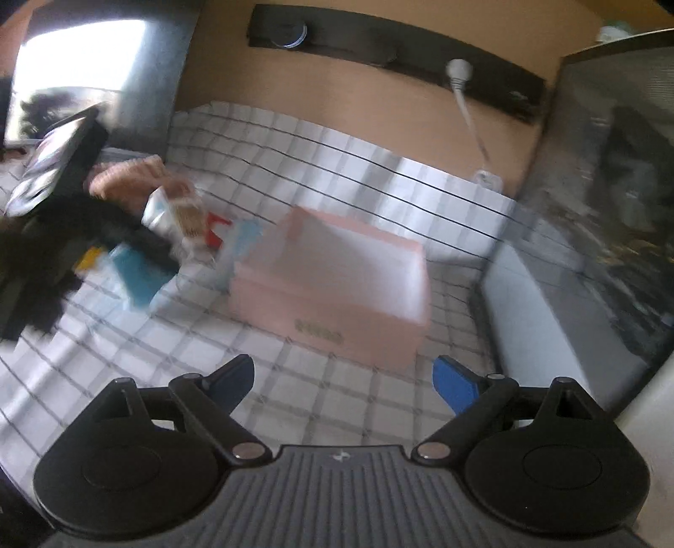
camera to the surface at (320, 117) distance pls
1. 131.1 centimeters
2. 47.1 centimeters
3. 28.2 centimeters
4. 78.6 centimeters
2. 47.1 centimeters
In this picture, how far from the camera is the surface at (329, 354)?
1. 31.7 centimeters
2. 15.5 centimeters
1. 31.7 centimeters
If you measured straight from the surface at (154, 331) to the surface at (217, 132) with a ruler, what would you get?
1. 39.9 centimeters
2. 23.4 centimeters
1. 39.9 centimeters
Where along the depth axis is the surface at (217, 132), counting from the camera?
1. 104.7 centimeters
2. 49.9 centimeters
2. 49.9 centimeters
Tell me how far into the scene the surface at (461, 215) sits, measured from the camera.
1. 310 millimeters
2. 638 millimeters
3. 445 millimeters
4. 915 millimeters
3. 445 millimeters
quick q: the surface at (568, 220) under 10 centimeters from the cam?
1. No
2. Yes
1. No
